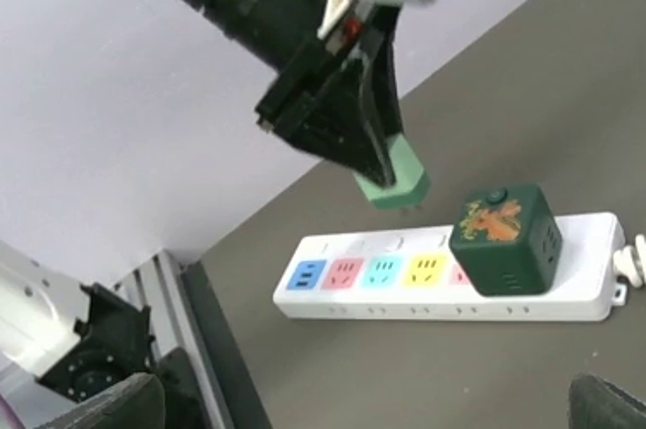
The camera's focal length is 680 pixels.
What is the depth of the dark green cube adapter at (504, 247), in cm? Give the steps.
Actual span ≈ 7.5 cm
Edges: (502, 187), (507, 295)
Apparent span = √((507 - 502)² + (295 - 187)²) = 108 px
Distance from the camera = focal length · actual span / apparent span = 680 · 7.5 / 108 = 47.2 cm
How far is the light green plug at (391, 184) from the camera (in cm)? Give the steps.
Actual span ≈ 4.5 cm
Edges: (372, 204), (418, 158)
Apparent span = √((418 - 372)² + (204 - 158)²) = 65 px
Distance from the camera = focal length · actual span / apparent span = 680 · 4.5 / 65 = 47.1 cm
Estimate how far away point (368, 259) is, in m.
0.581
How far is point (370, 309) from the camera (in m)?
0.560
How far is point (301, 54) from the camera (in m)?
0.369
